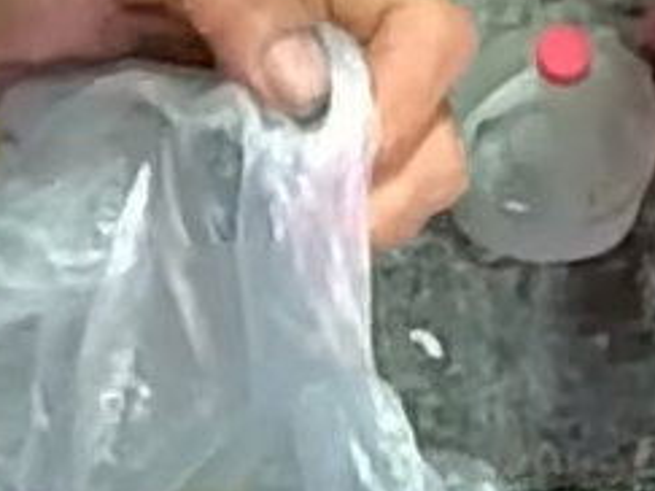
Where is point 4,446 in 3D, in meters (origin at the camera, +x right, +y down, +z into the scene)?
(-0.068, 0.042, 0.393)

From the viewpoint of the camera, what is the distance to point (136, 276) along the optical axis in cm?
37.2

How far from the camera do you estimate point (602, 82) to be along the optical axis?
135.2 centimetres

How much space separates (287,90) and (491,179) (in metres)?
1.065

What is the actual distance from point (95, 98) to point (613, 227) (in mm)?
1065

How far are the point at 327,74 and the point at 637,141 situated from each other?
41.35 inches

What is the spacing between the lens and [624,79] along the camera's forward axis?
1.358 meters

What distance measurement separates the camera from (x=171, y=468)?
1.228ft

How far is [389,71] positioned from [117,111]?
0.069 metres

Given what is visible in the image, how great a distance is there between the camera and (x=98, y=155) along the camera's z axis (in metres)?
0.383

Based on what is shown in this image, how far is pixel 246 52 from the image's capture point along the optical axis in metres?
0.335

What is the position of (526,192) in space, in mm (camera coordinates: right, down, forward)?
(152, -40, 1389)

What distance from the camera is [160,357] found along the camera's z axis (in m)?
0.371

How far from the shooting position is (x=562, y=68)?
126.3cm

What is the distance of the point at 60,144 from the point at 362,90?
0.262ft

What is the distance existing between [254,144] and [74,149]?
6.8 cm

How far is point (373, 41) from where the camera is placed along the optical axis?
0.338m

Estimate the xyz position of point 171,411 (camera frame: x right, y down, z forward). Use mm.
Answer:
(-31, 33, 370)
